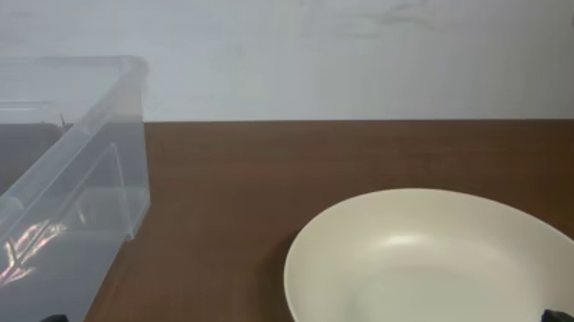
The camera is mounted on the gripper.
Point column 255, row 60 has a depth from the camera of 59.2 cm.
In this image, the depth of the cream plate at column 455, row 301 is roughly 32.6 cm.
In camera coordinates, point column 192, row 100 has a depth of 62.2 cm.
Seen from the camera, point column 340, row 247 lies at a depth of 34.7 cm.
